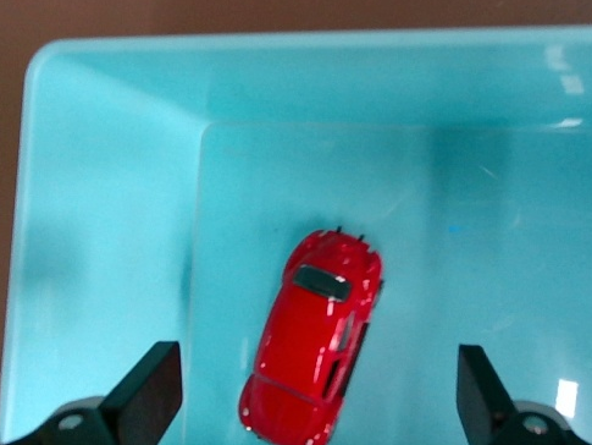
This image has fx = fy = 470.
Operator question: how far should I jog the arm left/right and up/down to center on the glossy red toy seen at (x=293, y=394)? Report lengths in centimeters. No need to be exact. Say it as you would aloud. Two centimetres to the left, then four centimetres down.
the 3d offset from hand to the light-blue rectangular plastic box seen at (x=176, y=230) in hand frame
Report lengths in centimeters. No need to be exact. Say it as you would aloud. Eight centimetres to the left, then two centimetres up, then nine centimetres forward.
What is the distance between the camera and the glossy red toy seen at (x=293, y=394)? Report lengths in centimeters. No need to be exact. Say it as you would aloud. Twenty-two centimetres.
